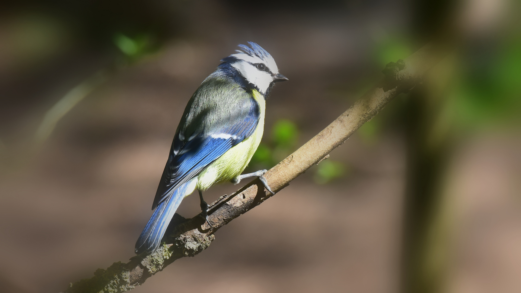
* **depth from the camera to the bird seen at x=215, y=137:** 18.0 cm
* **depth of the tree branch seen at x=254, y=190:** 16.4 cm
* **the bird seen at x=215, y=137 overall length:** 11.7 cm
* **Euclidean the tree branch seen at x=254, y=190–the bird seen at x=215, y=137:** 3.5 cm
